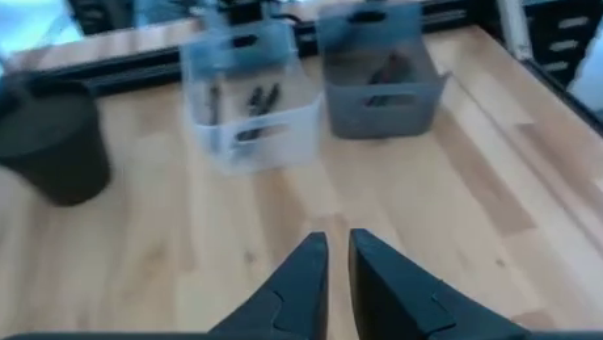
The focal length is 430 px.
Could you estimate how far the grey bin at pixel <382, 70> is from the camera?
About 608 mm
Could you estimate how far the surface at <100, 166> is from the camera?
About 464 mm
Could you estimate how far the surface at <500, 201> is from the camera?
About 440 mm
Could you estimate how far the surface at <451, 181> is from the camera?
About 462 mm
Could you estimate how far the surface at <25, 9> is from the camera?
About 2556 mm
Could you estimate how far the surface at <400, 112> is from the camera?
About 480 mm
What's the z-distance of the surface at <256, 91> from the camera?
About 592 mm
